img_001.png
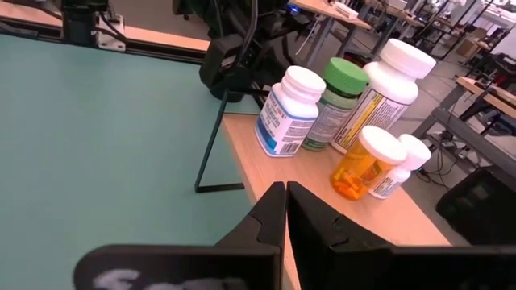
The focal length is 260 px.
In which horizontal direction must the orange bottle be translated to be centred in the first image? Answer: Left
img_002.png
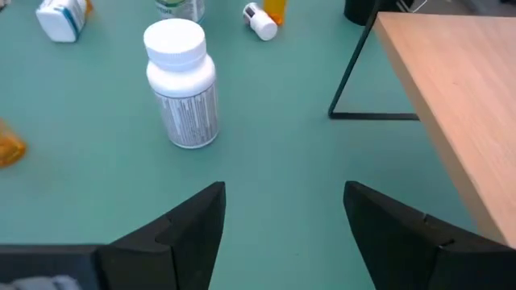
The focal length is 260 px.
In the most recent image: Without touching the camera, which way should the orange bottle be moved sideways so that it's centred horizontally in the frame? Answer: Right
